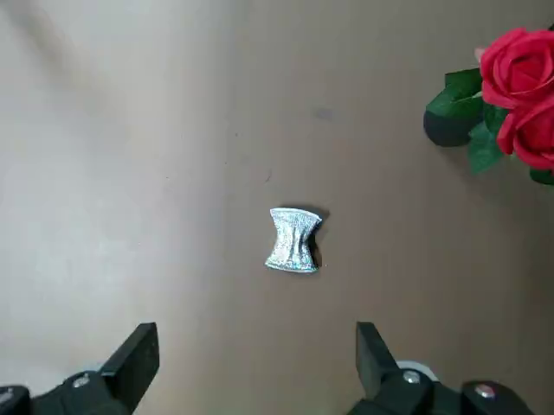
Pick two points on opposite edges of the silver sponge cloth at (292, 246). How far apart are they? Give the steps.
Actual size ~ 11.8 cm
Edges: (290, 270), (296, 208)
Apparent size = sqrt((296 - 290)**2 + (270 - 208)**2) = 62 px
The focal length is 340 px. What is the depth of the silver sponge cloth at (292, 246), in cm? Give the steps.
Depth = focal length * actual size / apparent size = 340 * 11.8 / 62 = 64.7 cm
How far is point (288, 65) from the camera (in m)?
0.604
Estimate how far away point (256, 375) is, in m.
0.667
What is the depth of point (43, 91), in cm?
63.6
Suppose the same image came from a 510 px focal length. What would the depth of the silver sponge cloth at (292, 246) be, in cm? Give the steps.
Depth = focal length * actual size / apparent size = 510 * 11.8 / 62 = 97.1 cm
